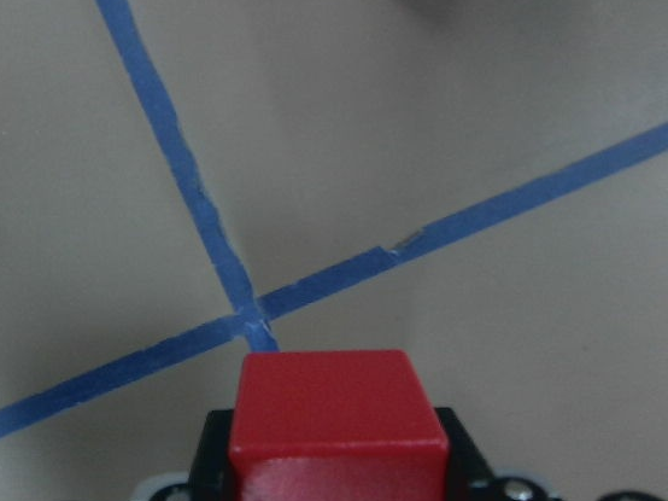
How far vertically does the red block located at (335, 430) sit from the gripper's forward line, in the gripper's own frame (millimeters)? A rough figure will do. up: 15
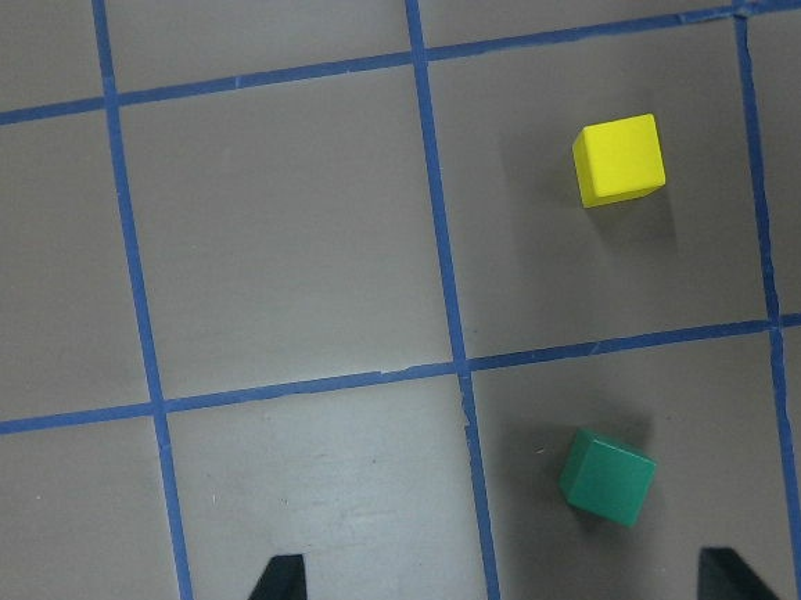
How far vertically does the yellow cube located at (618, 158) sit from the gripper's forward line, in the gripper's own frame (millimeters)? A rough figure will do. up: 145
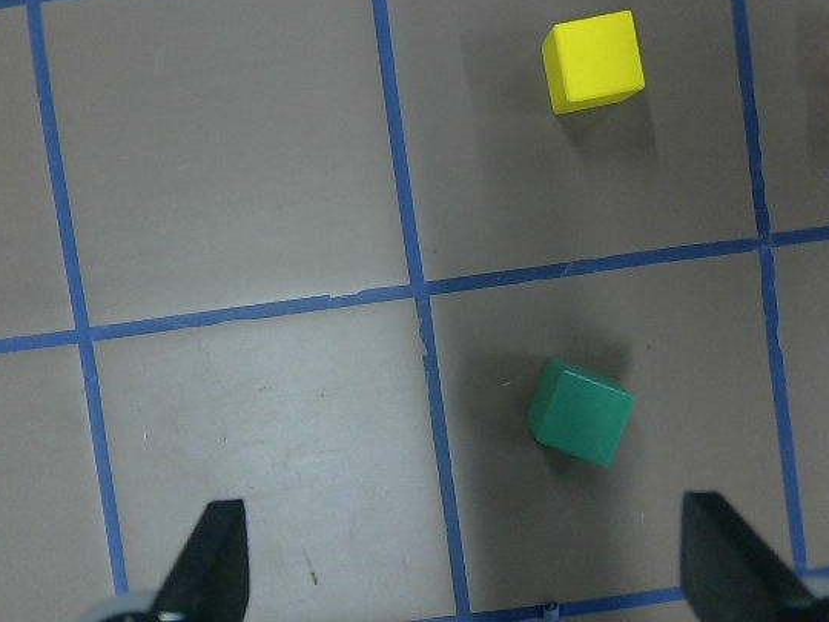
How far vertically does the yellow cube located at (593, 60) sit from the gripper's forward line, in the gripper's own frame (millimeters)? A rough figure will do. up: 145
